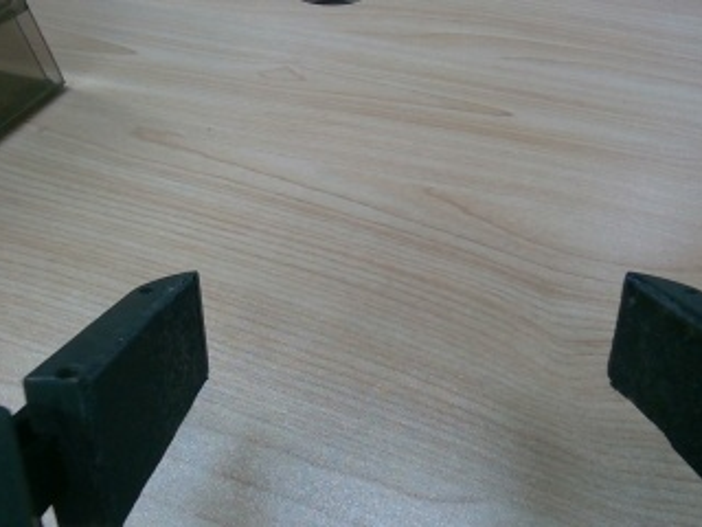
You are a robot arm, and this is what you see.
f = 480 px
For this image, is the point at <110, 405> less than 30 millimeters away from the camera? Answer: no
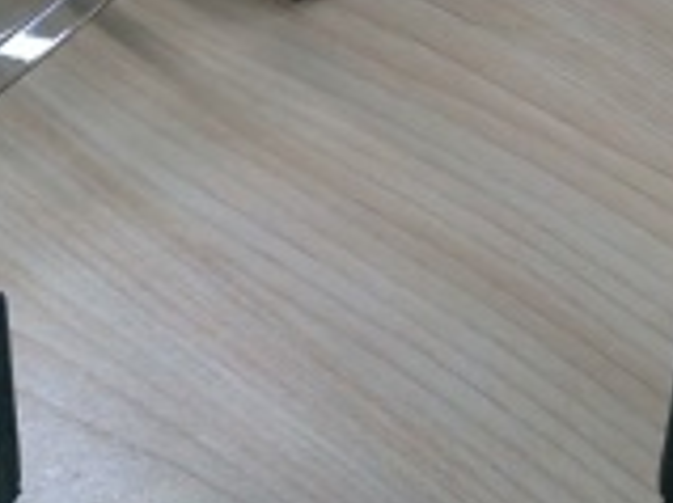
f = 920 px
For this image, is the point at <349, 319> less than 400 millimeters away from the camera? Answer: yes
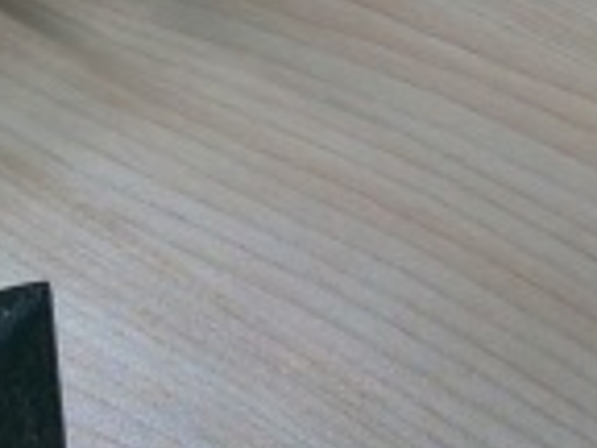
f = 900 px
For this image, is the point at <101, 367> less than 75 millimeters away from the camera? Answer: no
